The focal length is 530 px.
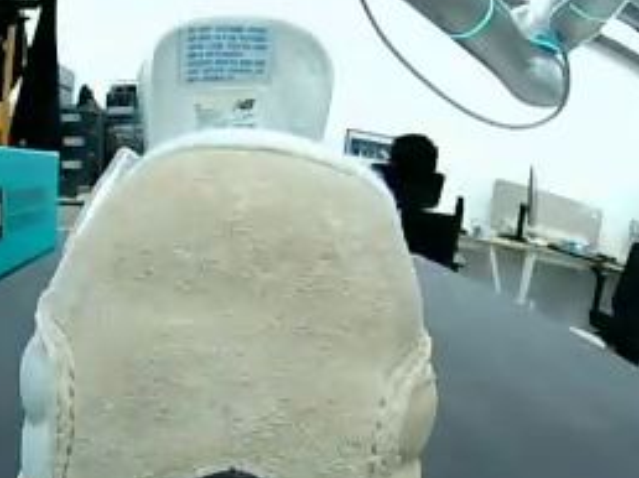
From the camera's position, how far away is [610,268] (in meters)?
3.203

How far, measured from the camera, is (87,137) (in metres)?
2.540

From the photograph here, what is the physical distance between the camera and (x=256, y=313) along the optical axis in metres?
0.071

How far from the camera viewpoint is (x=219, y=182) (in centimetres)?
7.4

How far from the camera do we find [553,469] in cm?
23.0

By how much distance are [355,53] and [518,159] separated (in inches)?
51.78

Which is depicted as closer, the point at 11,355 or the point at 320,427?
the point at 320,427

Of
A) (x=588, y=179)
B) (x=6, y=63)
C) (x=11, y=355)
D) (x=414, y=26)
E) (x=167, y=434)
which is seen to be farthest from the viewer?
(x=588, y=179)

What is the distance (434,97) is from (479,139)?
0.408 meters

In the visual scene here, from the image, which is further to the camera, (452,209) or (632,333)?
(452,209)

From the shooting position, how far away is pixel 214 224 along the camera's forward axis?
0.238ft

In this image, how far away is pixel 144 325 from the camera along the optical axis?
6.8 cm

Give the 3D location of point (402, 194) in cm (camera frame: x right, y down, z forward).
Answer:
(32.0, -17.8, 200.2)

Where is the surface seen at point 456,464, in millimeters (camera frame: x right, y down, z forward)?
(68, 100, 223)

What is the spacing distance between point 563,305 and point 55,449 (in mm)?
3939

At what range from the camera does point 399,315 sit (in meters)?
0.078

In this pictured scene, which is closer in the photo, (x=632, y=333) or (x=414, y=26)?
(x=632, y=333)

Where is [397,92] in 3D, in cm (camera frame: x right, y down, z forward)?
(52.3, -95.3, 328.5)

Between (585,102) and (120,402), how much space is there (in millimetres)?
4235

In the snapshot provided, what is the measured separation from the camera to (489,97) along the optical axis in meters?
3.415

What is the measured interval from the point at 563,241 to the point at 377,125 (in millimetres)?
1518

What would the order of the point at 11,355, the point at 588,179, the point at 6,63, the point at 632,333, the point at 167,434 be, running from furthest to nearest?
the point at 588,179 > the point at 632,333 > the point at 6,63 > the point at 11,355 > the point at 167,434

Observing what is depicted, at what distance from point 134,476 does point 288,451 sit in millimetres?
22
